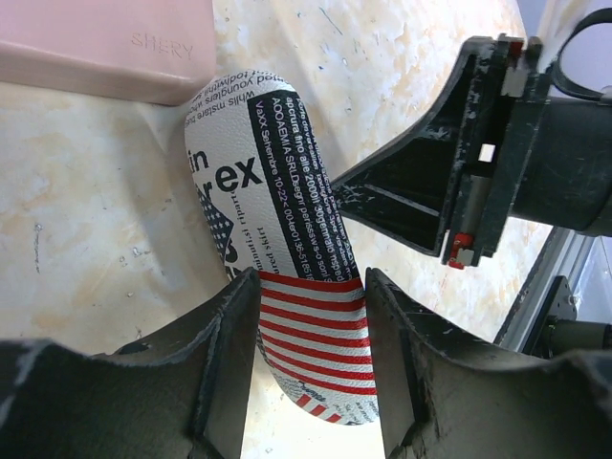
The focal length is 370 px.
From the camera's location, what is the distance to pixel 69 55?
0.132 m

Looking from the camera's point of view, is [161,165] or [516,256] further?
[516,256]

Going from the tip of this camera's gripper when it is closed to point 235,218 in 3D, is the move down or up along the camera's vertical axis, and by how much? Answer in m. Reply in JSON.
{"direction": "up", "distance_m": 0.024}

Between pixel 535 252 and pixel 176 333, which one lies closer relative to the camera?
pixel 176 333

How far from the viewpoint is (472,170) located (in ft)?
0.529

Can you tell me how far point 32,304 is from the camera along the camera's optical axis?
0.472 ft

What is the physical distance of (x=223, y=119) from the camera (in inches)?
5.95

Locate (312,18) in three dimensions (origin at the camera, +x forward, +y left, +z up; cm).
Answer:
(24.9, -0.1, 14.2)

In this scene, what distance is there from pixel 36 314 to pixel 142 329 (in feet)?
0.135

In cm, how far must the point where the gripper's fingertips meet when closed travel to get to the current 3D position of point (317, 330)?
2.3

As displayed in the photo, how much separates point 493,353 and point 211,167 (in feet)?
0.414

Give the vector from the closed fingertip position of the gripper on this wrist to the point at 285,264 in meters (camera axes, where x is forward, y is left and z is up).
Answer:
(0.004, 0.011, 0.005)

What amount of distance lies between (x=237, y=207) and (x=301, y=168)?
0.032 meters

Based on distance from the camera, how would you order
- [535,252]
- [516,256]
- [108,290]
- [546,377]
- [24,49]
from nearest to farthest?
[546,377] → [24,49] → [108,290] → [516,256] → [535,252]

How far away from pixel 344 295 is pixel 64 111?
139mm

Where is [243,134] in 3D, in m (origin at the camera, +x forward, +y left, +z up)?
(0.148, 0.027, 0.038)

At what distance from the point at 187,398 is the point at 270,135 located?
0.103 meters

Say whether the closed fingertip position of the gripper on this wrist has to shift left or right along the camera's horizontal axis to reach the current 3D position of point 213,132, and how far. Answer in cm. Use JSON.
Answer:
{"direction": "left", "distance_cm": 4.1}

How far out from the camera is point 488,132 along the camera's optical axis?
0.159m

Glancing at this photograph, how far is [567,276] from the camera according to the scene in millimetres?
524

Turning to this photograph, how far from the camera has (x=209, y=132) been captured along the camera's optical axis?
0.155 meters

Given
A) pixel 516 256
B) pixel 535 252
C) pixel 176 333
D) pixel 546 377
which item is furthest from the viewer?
pixel 535 252

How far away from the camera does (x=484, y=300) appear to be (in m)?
0.372

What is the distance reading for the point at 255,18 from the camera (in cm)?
22.0

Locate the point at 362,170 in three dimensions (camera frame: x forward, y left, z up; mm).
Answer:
(203, -28, 32)

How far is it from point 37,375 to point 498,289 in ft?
1.398
